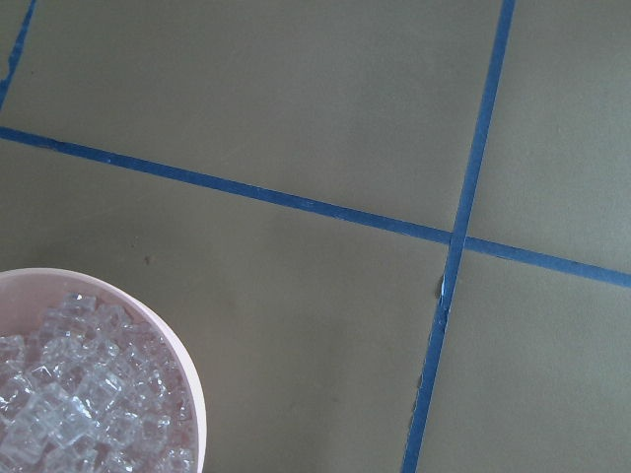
- farther object (the spot at [98, 379] | the spot at [380, 151]): the spot at [380, 151]
- line length the spot at [473, 358] to the spot at [98, 379]: 265 mm
- line length the spot at [393, 166] to the spot at [595, 311]: 186 mm
- direct distance the spot at [108, 330]–the spot at [380, 151]: 242 mm
- distance camera to the spot at [595, 311]: 340 mm
- the spot at [364, 250] camera depth: 355 mm
- the spot at [393, 166] z distance from camera: 364 mm
- the spot at [473, 358] depth (from camera): 339 mm
